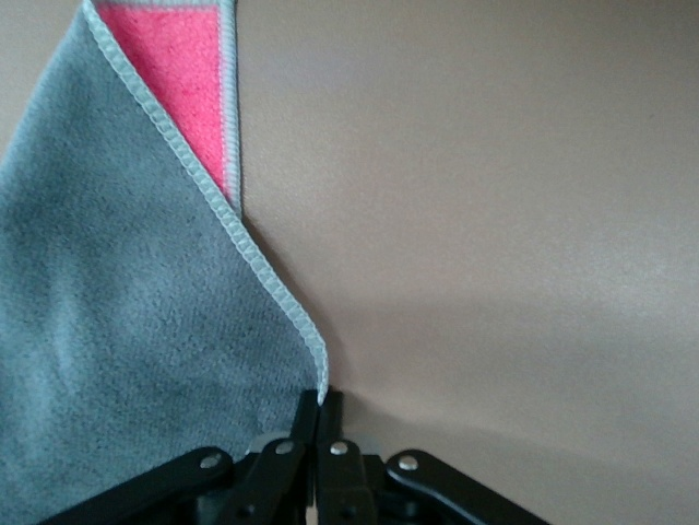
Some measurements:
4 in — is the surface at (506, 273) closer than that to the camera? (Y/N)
N
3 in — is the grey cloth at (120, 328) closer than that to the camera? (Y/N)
N
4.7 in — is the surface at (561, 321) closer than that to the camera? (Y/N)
N
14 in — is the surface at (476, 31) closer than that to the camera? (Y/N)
Y
